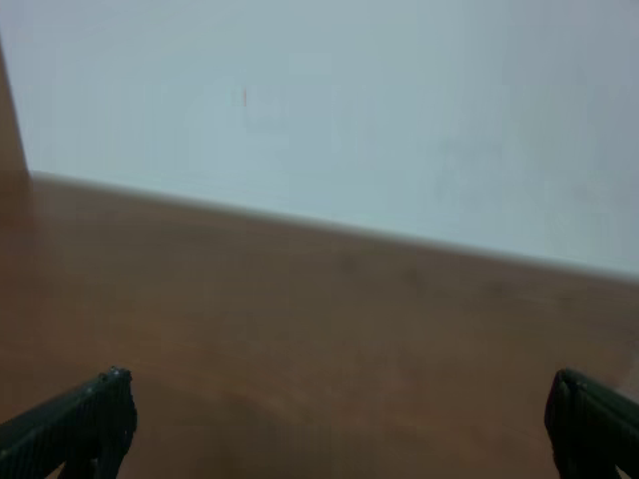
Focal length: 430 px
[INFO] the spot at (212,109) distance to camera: 610mm
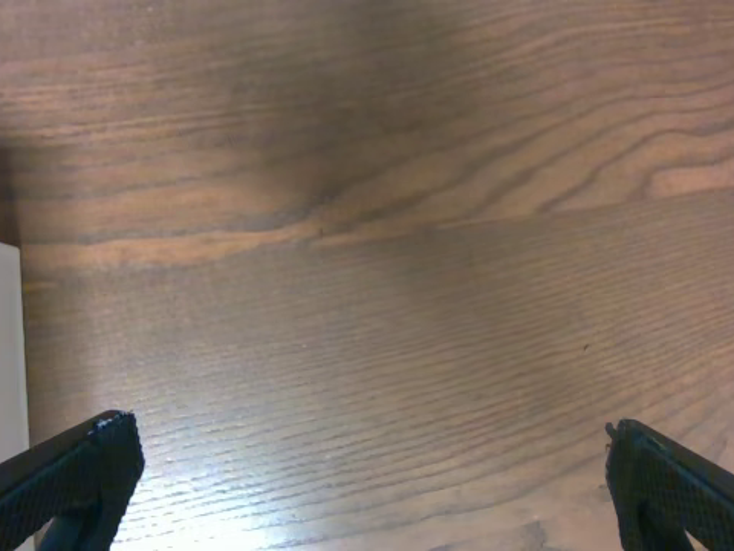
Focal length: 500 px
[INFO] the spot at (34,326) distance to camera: 263mm
